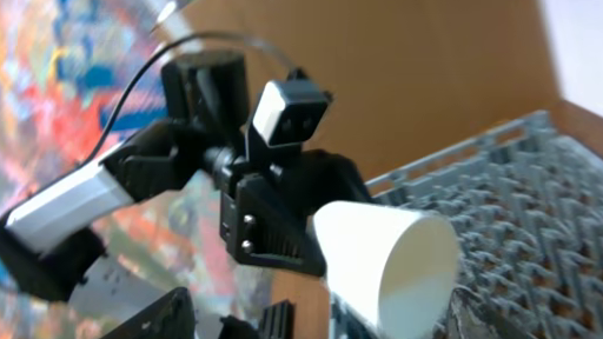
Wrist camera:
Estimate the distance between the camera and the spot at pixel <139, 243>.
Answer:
The z-distance from the camera to the spot at pixel <139, 243> is 1185 mm.
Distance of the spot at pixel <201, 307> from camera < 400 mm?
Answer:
No
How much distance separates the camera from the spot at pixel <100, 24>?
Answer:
The distance between the lens and the spot at pixel <100, 24> is 897 mm.
